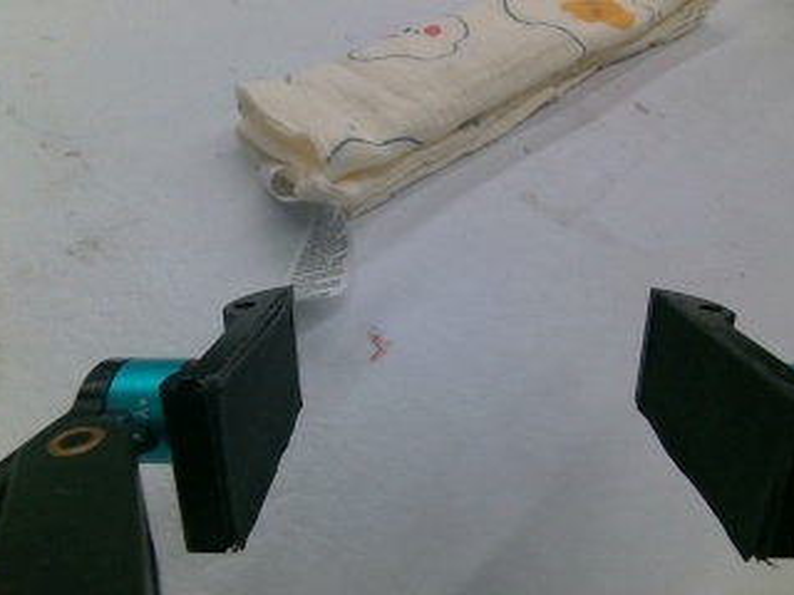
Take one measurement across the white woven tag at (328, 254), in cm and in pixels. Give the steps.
True size ≈ 1.6 cm
Edges: (301, 253), (345, 256)
Size in pixels = √((345 − 301)² + (256 − 253)²) = 44 px
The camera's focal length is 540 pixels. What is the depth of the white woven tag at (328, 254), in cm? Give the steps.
Depth = focal length × true size ÷ size in pixels = 540 × 1.6 ÷ 44 = 19.6 cm
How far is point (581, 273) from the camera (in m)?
0.19
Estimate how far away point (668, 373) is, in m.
0.09
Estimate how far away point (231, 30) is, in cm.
28.5
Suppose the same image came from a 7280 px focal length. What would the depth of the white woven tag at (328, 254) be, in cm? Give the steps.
Depth = focal length × true size ÷ size in pixels = 7280 × 1.6 ÷ 44 = 264.7 cm
